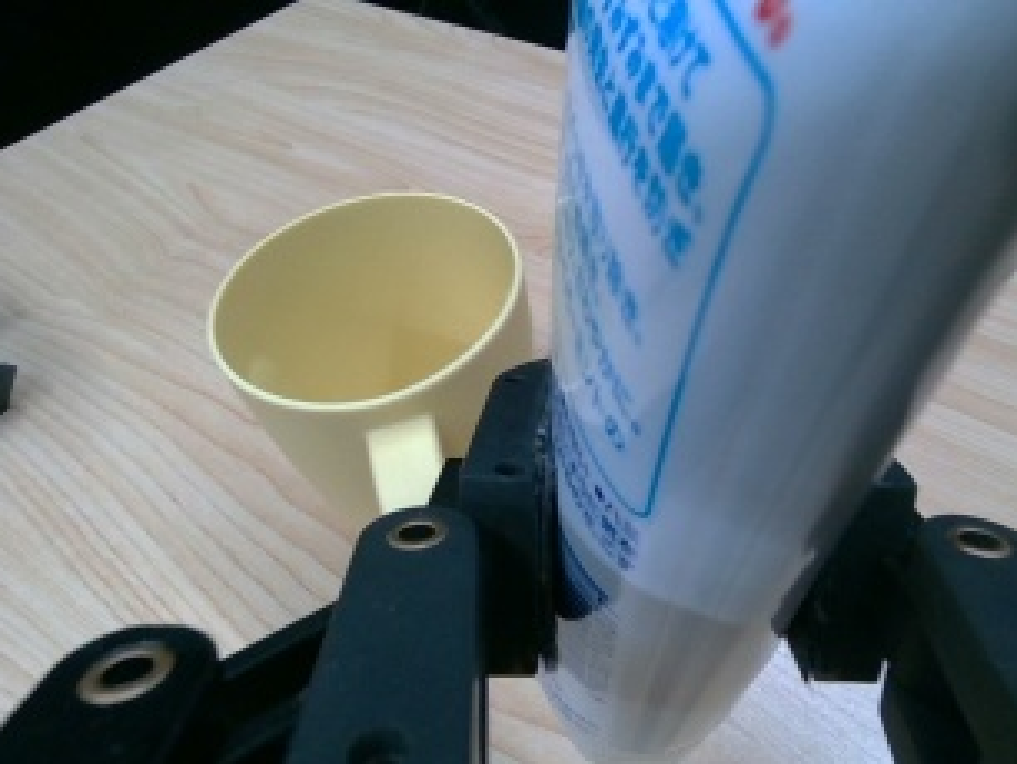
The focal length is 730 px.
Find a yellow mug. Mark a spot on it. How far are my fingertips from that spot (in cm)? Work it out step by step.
Where the fingertips would meet: at (654, 440), depth ≈ 11.2 cm
Yellow mug: at (370, 307), depth ≈ 24.4 cm
Ahead = object depth − fingertip depth = 24.4 − 11.2 = 13.2 cm
Right of the fingertips ≈ -8.5 cm
Down from the fingertips ≈ -3.7 cm
Total distance = √(ahead² + right² + down²) = √(13.2² + (-8.5)² + (-3.7)²) = 16.1 cm
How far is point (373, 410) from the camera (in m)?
0.170
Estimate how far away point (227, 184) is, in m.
0.422
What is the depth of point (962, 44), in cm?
3.6
